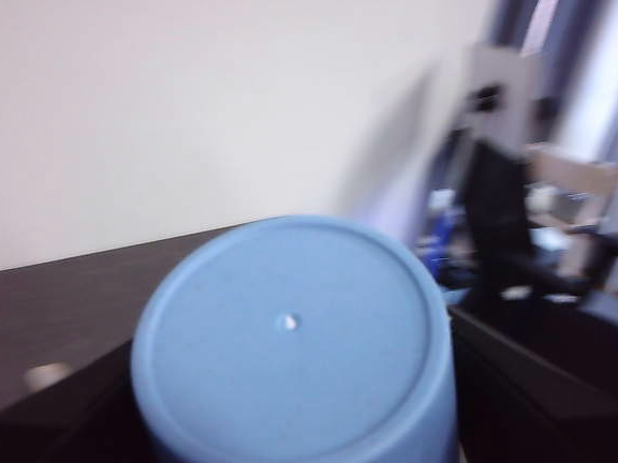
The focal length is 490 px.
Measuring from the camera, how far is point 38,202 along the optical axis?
2.175 ft

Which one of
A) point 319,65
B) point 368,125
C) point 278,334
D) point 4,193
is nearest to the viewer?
point 278,334

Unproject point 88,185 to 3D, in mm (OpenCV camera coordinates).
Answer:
(-315, -65, 699)

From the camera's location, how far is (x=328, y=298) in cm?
9.2

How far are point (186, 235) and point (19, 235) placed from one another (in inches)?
10.48

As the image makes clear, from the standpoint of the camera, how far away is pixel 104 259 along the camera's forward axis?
2.506 ft

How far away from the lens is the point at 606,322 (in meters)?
1.89

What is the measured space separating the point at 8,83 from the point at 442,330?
0.64m

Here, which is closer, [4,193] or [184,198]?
[4,193]

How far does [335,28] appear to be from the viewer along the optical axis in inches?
34.06

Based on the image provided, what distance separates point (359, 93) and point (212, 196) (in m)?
0.37

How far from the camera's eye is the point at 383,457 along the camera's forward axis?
74 millimetres

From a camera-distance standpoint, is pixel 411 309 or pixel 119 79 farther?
pixel 119 79

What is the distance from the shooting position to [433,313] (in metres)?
0.09

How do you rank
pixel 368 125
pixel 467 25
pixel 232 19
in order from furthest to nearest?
1. pixel 467 25
2. pixel 368 125
3. pixel 232 19

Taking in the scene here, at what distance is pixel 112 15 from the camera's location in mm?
614

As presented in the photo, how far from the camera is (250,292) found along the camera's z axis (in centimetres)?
9.4

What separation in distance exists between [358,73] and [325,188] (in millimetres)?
248

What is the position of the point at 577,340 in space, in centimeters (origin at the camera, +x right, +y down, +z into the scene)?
(94.8, 38.4, 173.2)

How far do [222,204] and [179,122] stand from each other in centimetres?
18.6

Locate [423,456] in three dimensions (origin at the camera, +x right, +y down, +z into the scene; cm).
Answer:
(1.9, 3.7, 8.1)

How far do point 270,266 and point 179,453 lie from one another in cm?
3.7
